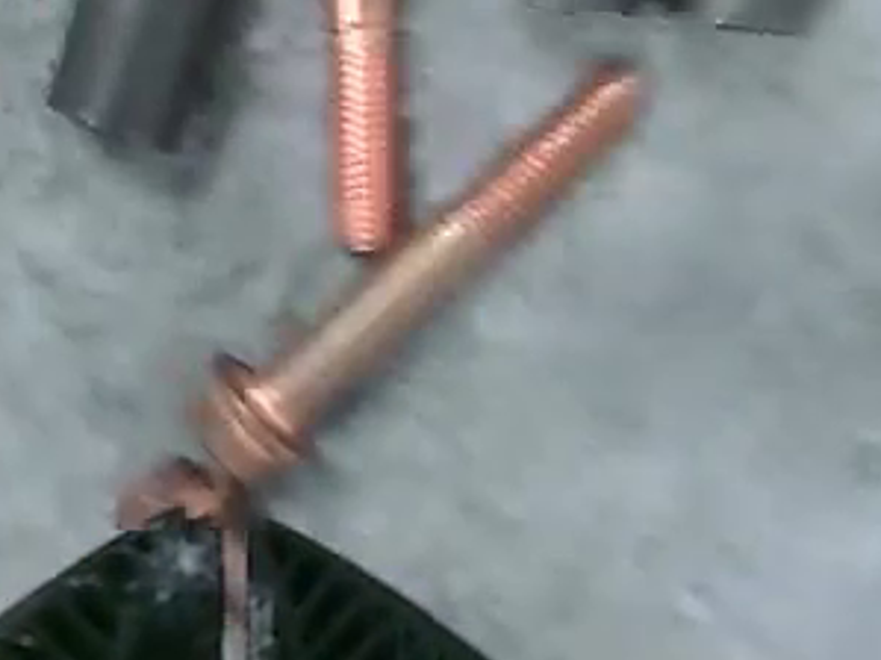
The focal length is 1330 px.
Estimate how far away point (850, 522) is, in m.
0.19
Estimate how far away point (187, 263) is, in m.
0.18
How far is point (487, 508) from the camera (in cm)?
19.1
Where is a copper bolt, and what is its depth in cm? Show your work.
Pixel: (257, 416)
Edges: (212, 456), (571, 94)
Span in the image = sqrt((571 - 212)**2 + (456 - 94)**2) = 510 px
Real span ~ 6.7 cm
Depth = focal length * real span / span in the image = 1330 * 6.7 / 510 = 17.5 cm
